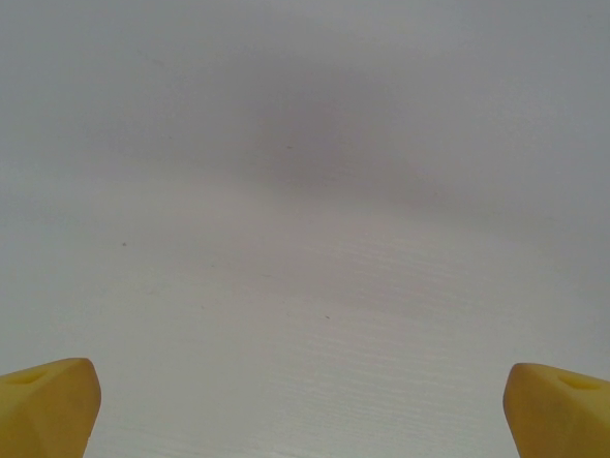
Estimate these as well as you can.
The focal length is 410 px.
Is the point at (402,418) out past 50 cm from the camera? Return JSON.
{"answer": false}
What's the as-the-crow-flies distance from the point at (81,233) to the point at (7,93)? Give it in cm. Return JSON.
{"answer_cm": 9}
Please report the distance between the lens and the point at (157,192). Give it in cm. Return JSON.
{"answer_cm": 22}
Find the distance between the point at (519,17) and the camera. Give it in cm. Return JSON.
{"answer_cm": 24}
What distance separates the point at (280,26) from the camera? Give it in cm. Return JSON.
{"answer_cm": 23}
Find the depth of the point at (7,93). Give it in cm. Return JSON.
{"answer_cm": 23}
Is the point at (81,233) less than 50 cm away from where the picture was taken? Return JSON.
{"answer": true}
